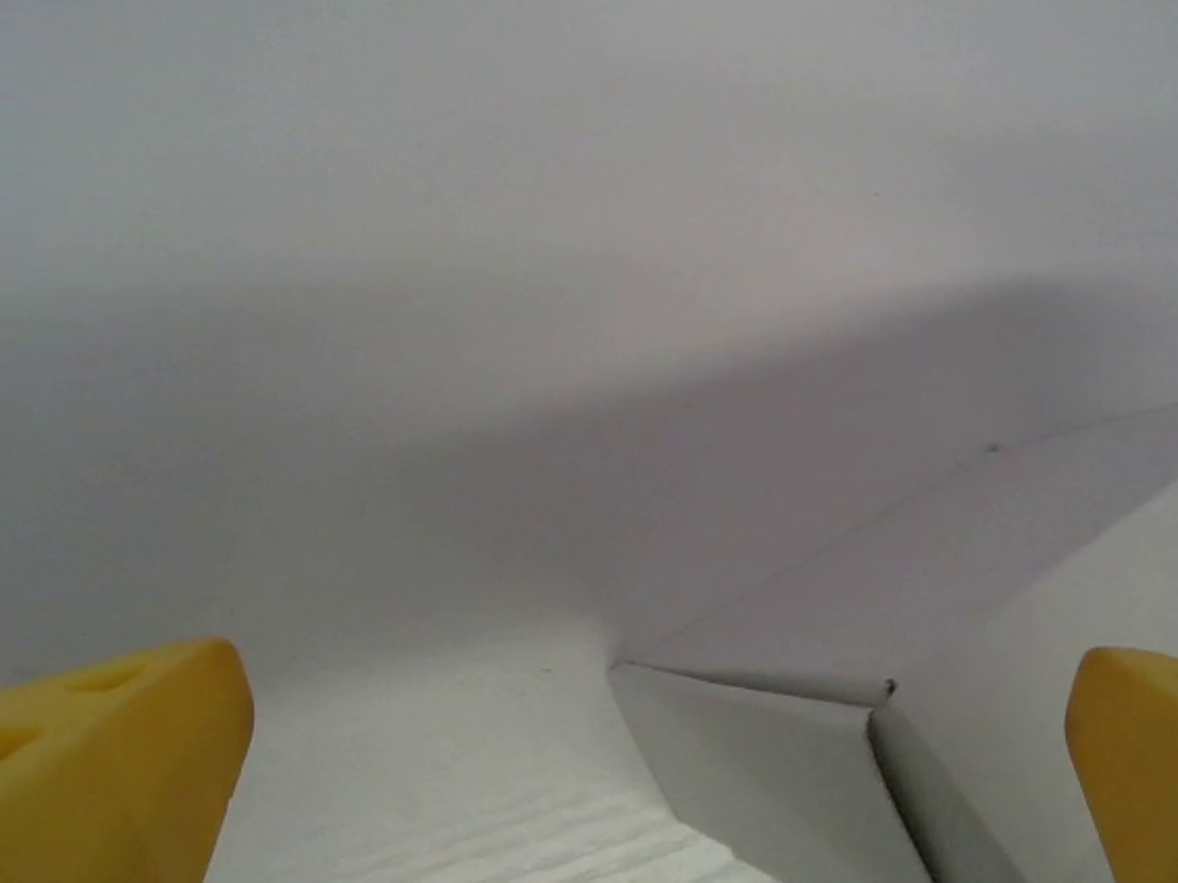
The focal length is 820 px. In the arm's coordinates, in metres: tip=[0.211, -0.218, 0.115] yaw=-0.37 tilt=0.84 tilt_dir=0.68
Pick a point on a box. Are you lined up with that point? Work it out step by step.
Box: at (833, 759)
Spot straight below the gripper: (445, 636)
Offset right in the image ≈ 0.035 m
Offset up in the image ≈ -0.013 m
Image right, in the arm's axes = (cos(yaw), sin(yaw)) = (cos(-0.37), sin(-0.37)) = (0.932, -0.362)
Image up, in the arm's axes = (-sin(yaw), cos(yaw)) = (0.362, 0.932)
Move = offset right × image right + offset up × image up = 0.035 × (0.932, -0.362) + (-0.013) × (0.362, 0.932) = (0.028, -0.025) m
Goal = tip + move = (0.211, -0.218) + (0.028, -0.025) = (0.239, -0.243) m
Length of the move = √(0.028² + (-0.025)²) = 0.038 m
Lined up (within 0.02 m)? 0.038 ≥ 0.02, so no
